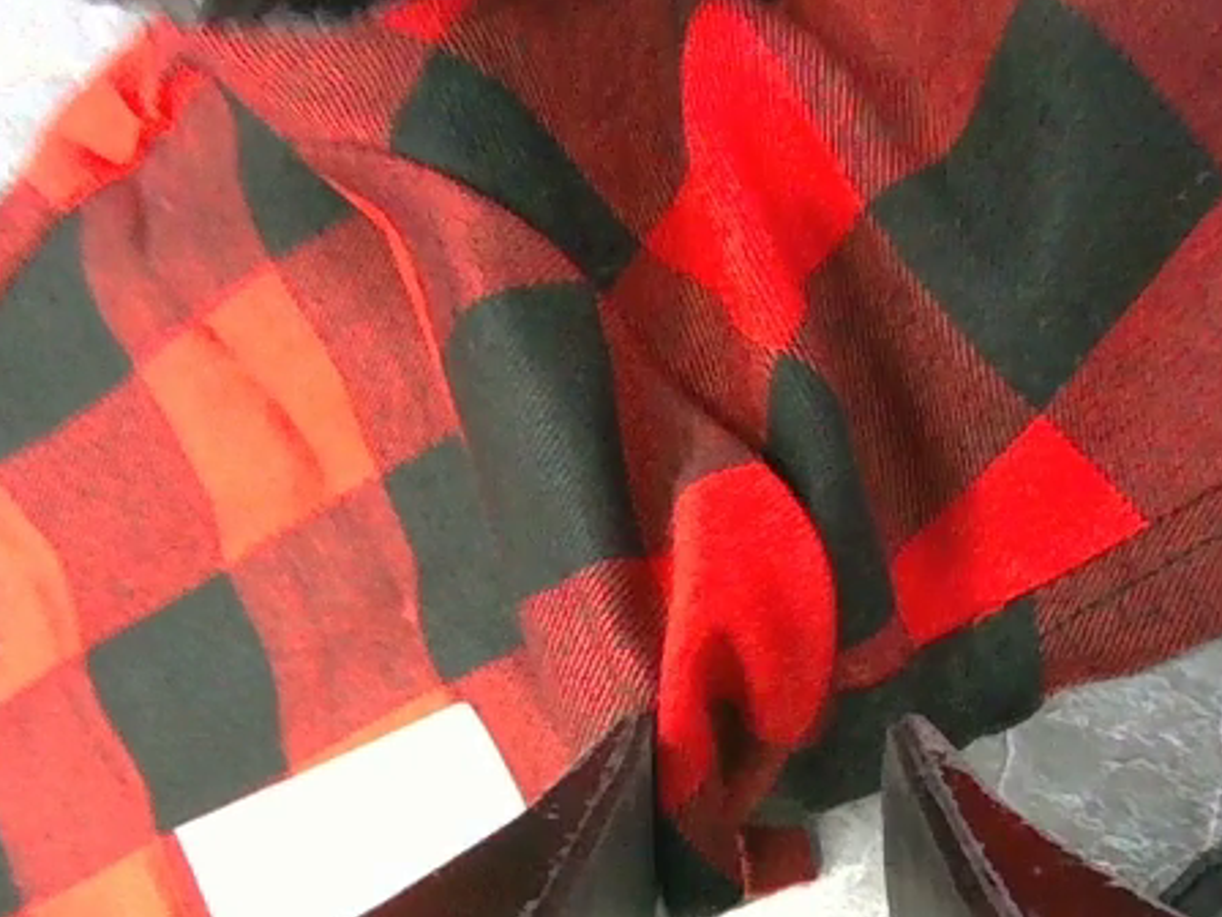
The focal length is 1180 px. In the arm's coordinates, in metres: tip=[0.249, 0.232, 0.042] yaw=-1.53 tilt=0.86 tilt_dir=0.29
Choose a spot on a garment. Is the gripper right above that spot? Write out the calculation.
Garment: pixel (759, 342)
Going straight down, the gripper lands at: (770, 736)
Offset right in the picture ≈ -0.006 m
Offset up in the picture ≈ 0.052 m
Picture right, in the arm's axes = (cos(yaw), sin(yaw)) = (cos(-1.53), sin(-1.53)) = (0.041, -0.999)
Picture up, in the arm's axes = (-sin(yaw), cos(yaw)) = (0.999, 0.041)
Move = offset right × picture right + offset up × picture up = -0.006 × (0.041, -0.999) + 0.052 × (0.999, 0.041) = (0.052, 0.008) m
New position = tip + move = (0.249, 0.232) + (0.052, 0.008) = (0.301, 0.240) m
Distance to move = √(0.052² + 0.008²) = 0.053 m
Lined up (within 0.02 m)? 0.053 ≥ 0.02, so no
